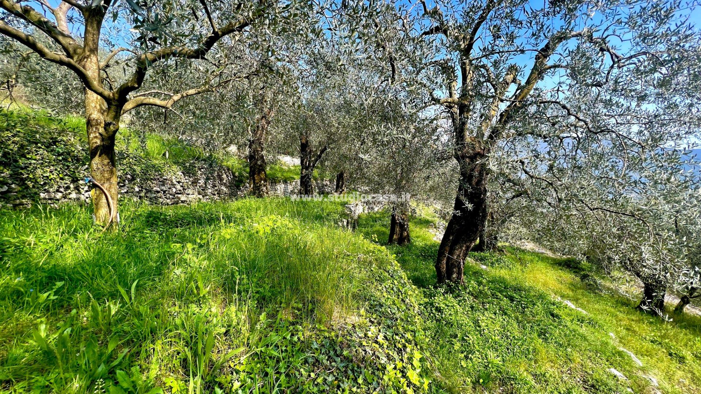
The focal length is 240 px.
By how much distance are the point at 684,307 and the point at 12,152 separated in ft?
77.0

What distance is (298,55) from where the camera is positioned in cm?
543

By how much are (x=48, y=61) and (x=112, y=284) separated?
1101cm

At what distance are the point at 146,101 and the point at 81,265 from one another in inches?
125

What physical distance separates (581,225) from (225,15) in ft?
31.2

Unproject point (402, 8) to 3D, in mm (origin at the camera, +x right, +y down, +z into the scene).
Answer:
(1004, -3644, 4578)

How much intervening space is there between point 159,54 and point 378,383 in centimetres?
547

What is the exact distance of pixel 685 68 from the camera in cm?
391

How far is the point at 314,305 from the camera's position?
10.9ft

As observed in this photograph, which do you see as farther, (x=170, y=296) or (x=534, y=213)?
(x=534, y=213)

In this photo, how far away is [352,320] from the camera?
3.42 m

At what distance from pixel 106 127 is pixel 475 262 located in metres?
12.5

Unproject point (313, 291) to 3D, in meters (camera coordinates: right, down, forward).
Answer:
(-0.54, 1.37, 3.43)

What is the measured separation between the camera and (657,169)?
4.47m

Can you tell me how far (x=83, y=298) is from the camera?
236cm

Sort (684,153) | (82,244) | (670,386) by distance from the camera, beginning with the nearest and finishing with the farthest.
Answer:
(82,244) < (684,153) < (670,386)

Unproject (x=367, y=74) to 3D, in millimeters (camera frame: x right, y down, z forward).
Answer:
(442, -3178, 6176)

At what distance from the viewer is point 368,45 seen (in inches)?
172

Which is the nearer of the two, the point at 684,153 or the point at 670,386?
the point at 684,153

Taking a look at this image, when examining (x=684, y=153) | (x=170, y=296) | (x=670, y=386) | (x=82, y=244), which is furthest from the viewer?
(x=670, y=386)

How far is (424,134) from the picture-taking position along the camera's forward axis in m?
5.70

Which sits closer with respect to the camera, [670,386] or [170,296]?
[170,296]

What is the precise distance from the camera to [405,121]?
16.1 ft
